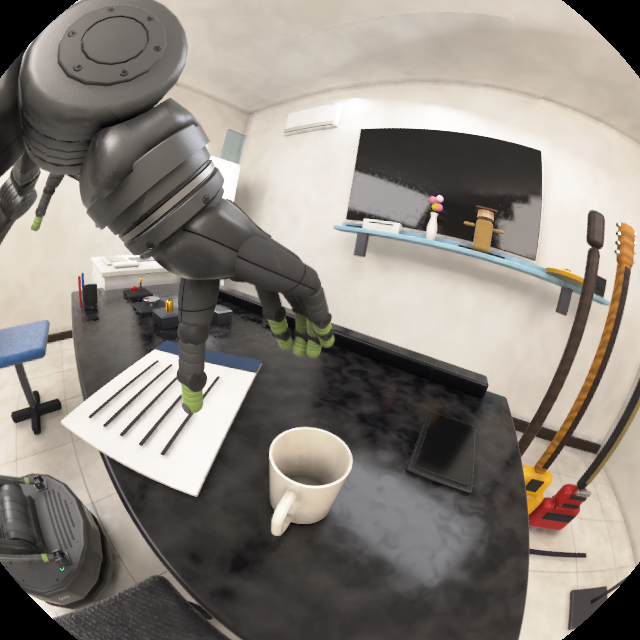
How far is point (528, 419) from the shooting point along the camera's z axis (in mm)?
1445

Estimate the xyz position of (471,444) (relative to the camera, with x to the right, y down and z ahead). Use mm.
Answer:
(288, 237, 354)

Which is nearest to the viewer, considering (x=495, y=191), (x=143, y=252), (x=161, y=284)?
(x=143, y=252)

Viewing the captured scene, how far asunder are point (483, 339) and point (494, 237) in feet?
2.654

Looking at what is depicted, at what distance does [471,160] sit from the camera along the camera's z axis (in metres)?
1.330

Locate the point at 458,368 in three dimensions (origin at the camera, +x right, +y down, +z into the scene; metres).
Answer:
(0.396, 0.139, 0.605)

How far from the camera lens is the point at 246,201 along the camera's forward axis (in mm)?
2797

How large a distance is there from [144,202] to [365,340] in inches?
27.14

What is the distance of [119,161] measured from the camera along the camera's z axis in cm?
4.7

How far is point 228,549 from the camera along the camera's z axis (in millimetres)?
159

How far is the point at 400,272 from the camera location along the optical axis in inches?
76.83

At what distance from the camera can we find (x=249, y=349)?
0.640m

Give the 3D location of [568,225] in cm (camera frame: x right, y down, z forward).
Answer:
(195.5, -74.3, 106.6)

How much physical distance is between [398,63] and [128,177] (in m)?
2.684

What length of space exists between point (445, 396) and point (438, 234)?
1506 millimetres

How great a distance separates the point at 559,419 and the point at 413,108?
3.145 metres

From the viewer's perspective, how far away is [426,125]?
1.523 meters

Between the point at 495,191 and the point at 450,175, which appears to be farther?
the point at 450,175

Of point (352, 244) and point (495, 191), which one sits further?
point (352, 244)

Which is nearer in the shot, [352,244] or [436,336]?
[436,336]

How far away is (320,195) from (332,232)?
16.96 inches

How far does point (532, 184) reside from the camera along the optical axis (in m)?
1.103

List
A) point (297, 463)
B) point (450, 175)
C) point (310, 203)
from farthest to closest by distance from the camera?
point (310, 203) > point (450, 175) > point (297, 463)
